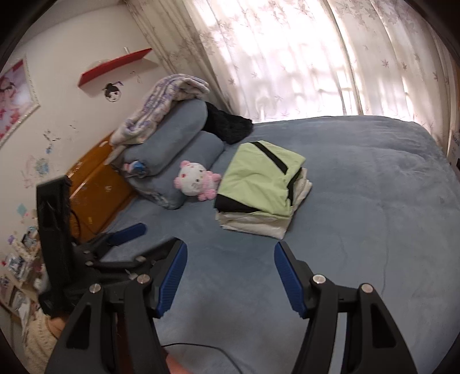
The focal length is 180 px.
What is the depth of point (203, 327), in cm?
41.1
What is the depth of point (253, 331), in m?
0.37
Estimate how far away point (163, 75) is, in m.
1.31
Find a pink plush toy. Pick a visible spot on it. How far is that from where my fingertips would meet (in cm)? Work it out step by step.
Where the fingertips would meet: at (232, 246), depth ≈ 12.9 cm
Pink plush toy: at (194, 181), depth ≈ 82.6 cm
Ahead = object depth − fingertip depth = 82.6 − 12.9 = 69.7 cm
Right of the fingertips ≈ -17.7 cm
Down from the fingertips ≈ -11.7 cm
Total distance = √(ahead² + right² + down²) = √(69.7² + (-17.7)² + (-11.7)²) = 72.9 cm
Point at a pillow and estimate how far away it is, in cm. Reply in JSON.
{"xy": [184, 121], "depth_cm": 90.6}
